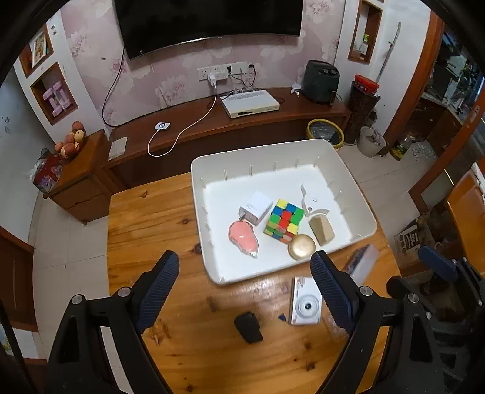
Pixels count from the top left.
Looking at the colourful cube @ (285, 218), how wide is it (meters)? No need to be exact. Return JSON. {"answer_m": 0.05}
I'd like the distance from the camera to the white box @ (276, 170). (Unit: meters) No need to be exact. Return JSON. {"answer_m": 0.43}
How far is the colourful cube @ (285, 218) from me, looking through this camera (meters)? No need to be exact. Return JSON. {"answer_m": 0.31}
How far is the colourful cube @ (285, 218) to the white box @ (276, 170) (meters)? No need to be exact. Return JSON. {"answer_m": 0.16}
